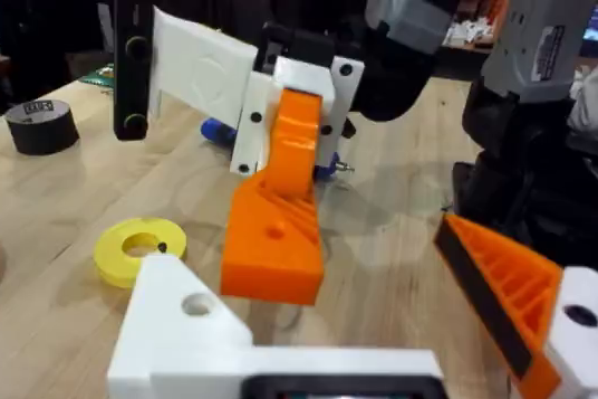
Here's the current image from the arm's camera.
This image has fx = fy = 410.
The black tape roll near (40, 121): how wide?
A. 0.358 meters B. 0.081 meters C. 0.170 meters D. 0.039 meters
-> B
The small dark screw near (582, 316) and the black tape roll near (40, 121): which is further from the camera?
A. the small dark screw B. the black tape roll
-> B
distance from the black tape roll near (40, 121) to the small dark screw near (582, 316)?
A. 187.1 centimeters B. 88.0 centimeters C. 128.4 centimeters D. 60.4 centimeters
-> D
